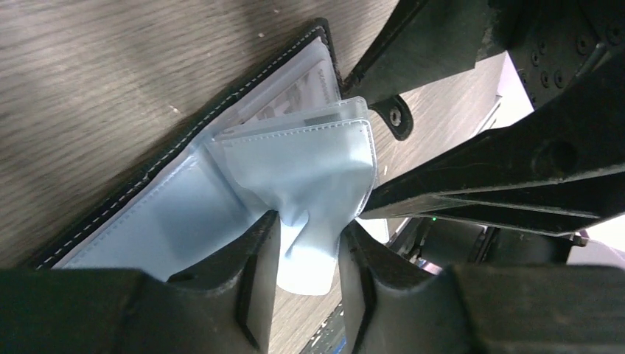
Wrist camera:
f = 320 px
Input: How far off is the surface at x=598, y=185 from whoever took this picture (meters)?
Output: 0.092 metres
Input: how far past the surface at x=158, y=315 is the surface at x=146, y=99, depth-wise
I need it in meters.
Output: 0.061 metres
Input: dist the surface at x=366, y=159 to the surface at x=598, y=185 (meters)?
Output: 0.068 metres
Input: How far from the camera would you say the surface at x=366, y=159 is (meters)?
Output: 0.112 metres
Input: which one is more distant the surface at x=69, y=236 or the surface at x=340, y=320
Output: the surface at x=340, y=320
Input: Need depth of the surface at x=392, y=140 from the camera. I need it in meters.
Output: 0.251 metres
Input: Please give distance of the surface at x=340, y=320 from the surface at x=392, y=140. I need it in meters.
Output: 0.169 metres
